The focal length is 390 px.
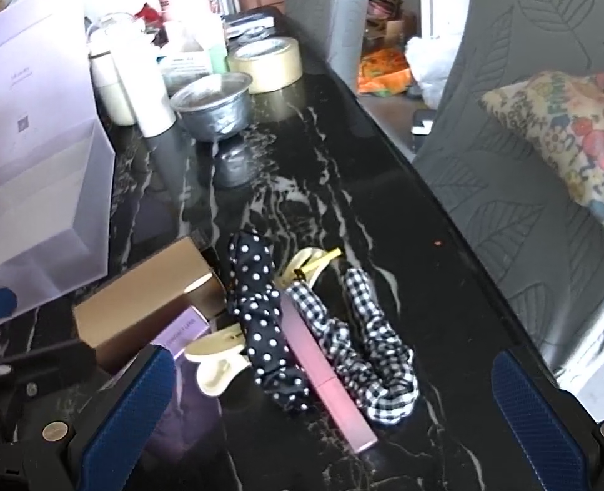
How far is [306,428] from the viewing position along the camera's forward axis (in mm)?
193

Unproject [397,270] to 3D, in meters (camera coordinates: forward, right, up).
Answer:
(0.255, 0.065, -0.017)

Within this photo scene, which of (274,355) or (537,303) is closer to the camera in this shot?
(274,355)

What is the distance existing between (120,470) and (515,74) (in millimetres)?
482

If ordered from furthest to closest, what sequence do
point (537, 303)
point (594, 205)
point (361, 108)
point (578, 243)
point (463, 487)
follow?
point (361, 108), point (537, 303), point (578, 243), point (594, 205), point (463, 487)

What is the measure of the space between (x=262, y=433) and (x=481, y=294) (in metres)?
0.160

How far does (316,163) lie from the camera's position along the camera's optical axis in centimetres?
35.7

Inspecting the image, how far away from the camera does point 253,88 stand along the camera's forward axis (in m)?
0.488

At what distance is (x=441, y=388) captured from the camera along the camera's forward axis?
0.638 feet

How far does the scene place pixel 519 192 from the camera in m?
0.369

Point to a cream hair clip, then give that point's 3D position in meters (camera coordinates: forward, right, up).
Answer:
(217, 361), at (0.193, -0.045, -0.061)

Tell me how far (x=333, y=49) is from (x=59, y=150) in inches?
17.58

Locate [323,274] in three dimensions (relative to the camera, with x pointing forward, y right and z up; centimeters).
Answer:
(26.5, 1.5, -2.0)

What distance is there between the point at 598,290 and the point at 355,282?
24.3 cm

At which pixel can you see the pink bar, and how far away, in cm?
(326, 380), 18.9 cm

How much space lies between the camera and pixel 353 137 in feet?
1.244

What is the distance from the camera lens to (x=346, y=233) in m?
0.288

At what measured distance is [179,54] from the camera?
0.485 meters

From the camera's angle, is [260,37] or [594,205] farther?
[260,37]
